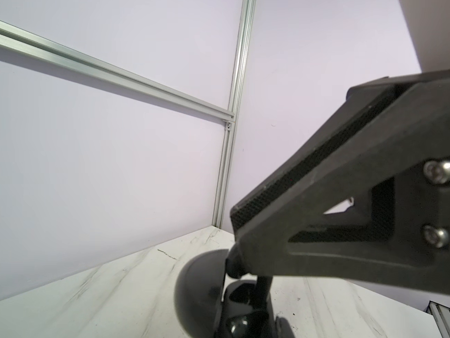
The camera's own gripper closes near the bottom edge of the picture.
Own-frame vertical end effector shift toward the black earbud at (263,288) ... up
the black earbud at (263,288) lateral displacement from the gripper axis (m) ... 0.005 to the right
